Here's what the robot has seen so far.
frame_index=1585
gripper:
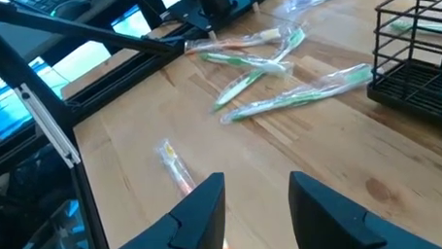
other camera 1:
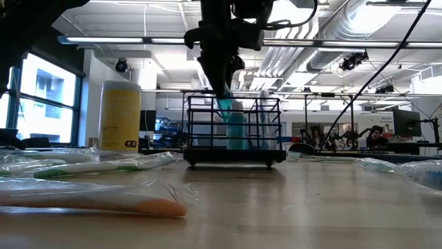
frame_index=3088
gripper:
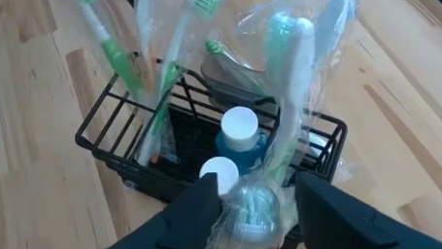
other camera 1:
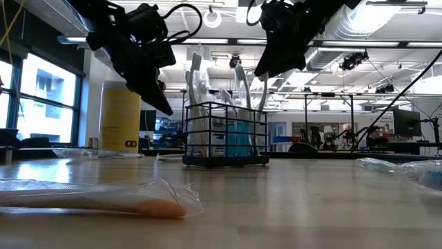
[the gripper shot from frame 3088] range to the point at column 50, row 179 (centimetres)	29
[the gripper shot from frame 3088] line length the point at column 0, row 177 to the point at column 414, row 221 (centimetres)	37
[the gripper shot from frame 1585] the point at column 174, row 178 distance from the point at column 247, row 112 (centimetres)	13
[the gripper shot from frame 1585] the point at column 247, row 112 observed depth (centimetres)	41
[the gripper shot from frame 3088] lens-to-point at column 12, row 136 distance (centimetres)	31
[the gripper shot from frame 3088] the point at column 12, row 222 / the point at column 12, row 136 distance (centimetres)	8
